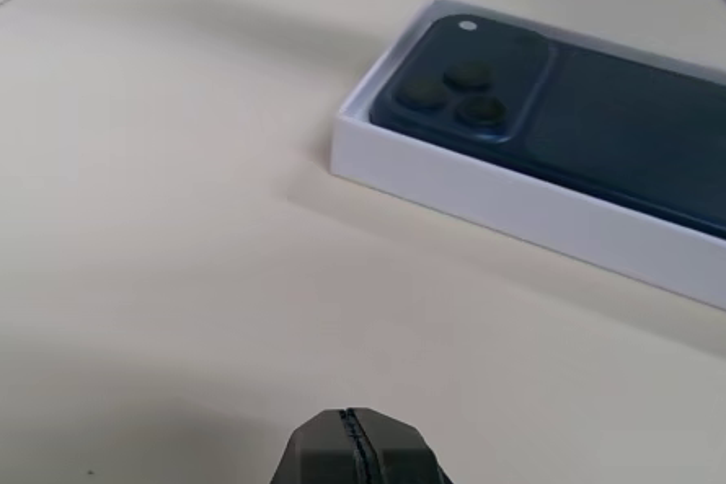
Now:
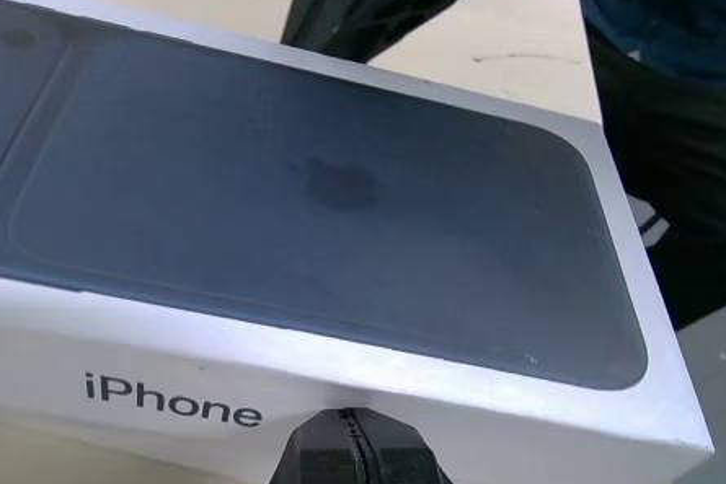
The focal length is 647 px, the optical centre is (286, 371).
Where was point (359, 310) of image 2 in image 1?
out of view
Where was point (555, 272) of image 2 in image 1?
out of view
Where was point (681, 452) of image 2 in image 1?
out of view
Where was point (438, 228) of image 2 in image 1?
out of view
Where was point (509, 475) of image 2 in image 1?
out of view
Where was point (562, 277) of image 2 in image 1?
out of view
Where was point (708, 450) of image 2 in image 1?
out of view
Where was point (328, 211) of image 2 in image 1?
out of view
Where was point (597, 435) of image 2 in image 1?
out of view
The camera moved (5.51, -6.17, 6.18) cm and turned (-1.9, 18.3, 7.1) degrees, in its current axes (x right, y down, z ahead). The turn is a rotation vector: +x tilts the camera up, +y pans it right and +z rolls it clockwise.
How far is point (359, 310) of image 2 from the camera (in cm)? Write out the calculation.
Same point in image 1: out of view, so can't triangulate
Depth ≈ 9.9 cm
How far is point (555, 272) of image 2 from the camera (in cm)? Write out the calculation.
Same point in image 1: out of view, so can't triangulate
Depth ≈ 11.3 cm
